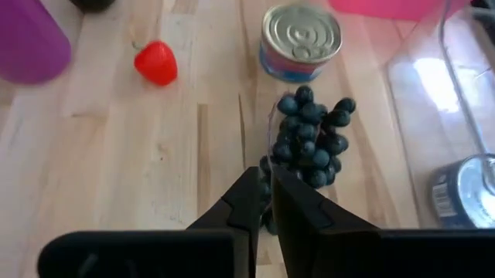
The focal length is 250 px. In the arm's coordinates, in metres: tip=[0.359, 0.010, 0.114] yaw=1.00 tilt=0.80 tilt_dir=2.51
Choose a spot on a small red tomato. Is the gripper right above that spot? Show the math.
Small red tomato: at (155, 64)
Going straight down, the gripper lands at: (249, 218)
Gap right in the image ~ -0.094 m
Gap up in the image ~ 0.141 m
Image right, in the arm's axes = (cos(yaw), sin(yaw)) = (cos(1.00), sin(1.00)) = (0.540, 0.841)
Image up, in the arm's axes = (-sin(yaw), cos(yaw)) = (-0.841, 0.540)
Move = gap right * image right + gap up * image up = -0.094 * (0.540, 0.841) + 0.141 * (-0.841, 0.540) = (-0.169, -0.003) m
Goal = tip + move = (0.359, 0.010) + (-0.169, -0.003) = (0.190, 0.007) m
Distance to move = sqrt((-0.169)**2 + (-0.003)**2) = 0.169 m
Lined up (within 0.02 m)? 0.169 >= 0.02, so no
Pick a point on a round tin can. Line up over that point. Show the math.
Round tin can: at (462, 199)
Going straight down, the gripper lands at: (249, 218)
Gap right in the image ~ 0.182 m
Gap up in the image ~ 0.012 m
Image right, in the arm's axes = (cos(yaw), sin(yaw)) = (cos(1.00), sin(1.00)) = (0.540, 0.841)
Image up, in the arm's axes = (-sin(yaw), cos(yaw)) = (-0.841, 0.540)
Move = gap right * image right + gap up * image up = 0.182 * (0.540, 0.841) + 0.012 * (-0.841, 0.540) = (0.088, 0.160) m
Goal = tip + move = (0.359, 0.010) + (0.088, 0.160) = (0.447, 0.170) m
Distance to move = sqrt(0.088**2 + 0.160**2) = 0.183 m
Lined up to begin with (within 0.02 m)? 0.183 >= 0.02, so no
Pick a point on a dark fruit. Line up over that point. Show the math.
Dark fruit: at (288, 106)
Going straight down, the gripper lands at: (249, 218)
Gap right in the image ~ 0.034 m
Gap up in the image ~ 0.095 m
Image right, in the arm's axes = (cos(yaw), sin(yaw)) = (cos(1.00), sin(1.00)) = (0.540, 0.841)
Image up, in the arm's axes = (-sin(yaw), cos(yaw)) = (-0.841, 0.540)
Move = gap right * image right + gap up * image up = 0.034 * (0.540, 0.841) + 0.095 * (-0.841, 0.540) = (-0.062, 0.080) m
Goal = tip + move = (0.359, 0.010) + (-0.062, 0.080) = (0.297, 0.090) m
Distance to move = sqrt((-0.062)**2 + 0.080**2) = 0.101 m
Lined up to begin with (within 0.02 m)? 0.101 >= 0.02, so no
